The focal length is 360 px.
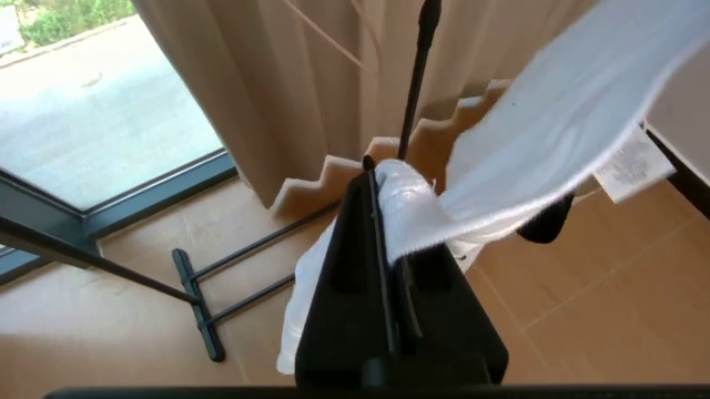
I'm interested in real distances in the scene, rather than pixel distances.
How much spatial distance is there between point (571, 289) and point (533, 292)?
0.138 meters

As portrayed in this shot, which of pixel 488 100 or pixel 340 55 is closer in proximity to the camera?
pixel 340 55

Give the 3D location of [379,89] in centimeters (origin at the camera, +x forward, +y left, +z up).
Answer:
(117.7, -9.1, 36.0)

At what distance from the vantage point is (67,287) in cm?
127.0

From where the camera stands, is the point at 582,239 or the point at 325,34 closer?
the point at 325,34

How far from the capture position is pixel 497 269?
51.82 inches

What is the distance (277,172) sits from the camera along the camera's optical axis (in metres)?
1.264

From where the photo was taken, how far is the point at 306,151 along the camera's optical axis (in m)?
1.205

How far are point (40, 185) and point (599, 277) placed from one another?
187.7 cm

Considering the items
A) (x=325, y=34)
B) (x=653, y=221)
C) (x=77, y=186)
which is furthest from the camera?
(x=653, y=221)

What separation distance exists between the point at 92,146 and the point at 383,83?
89.5 centimetres

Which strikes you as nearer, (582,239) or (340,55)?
(340,55)

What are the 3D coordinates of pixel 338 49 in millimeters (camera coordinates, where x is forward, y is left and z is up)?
(916, 32, 381)

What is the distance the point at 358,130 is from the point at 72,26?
2.620 ft

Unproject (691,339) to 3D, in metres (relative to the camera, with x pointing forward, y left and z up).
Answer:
(1.212, -1.136, -0.466)

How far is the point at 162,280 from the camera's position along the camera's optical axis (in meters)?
1.271

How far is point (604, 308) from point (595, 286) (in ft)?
0.253

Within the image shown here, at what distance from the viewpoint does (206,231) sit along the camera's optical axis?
1.337 metres

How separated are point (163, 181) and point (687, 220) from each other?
6.483 ft

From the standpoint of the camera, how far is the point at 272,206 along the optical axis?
137.8 cm

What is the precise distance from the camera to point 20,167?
39.99 inches

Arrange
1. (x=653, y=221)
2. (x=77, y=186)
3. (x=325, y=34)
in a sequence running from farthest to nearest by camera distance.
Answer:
1. (x=653, y=221)
2. (x=77, y=186)
3. (x=325, y=34)

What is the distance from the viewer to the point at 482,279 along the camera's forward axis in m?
1.302
